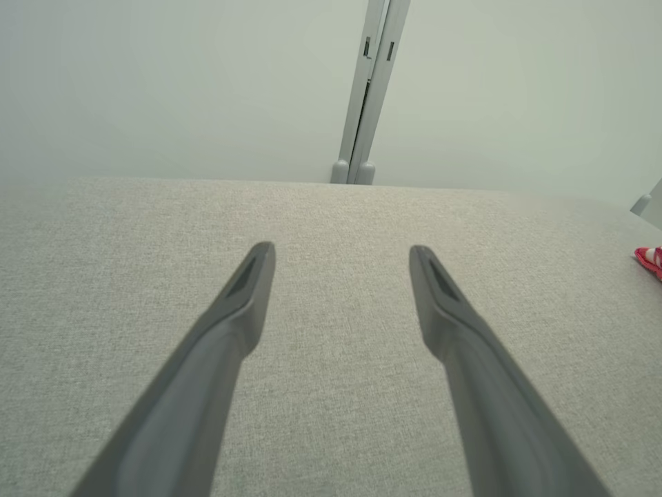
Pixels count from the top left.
What depth would a depth sensor at the camera report for the grey vertical post near 366,90 in inches? Digits only.
28.0

Which one is closer up, the spot at 479,359 or the spot at 341,218?
spot at 479,359

How far does the camera sit from the spot at 161,114 in inches? Digits only.
25.5

Camera-to-spot at 221,234 range in inches? Digits only.
12.5

Q: distance between the grey vertical post near 366,90 and the spot at 199,268 in inches? Digits only.
23.2

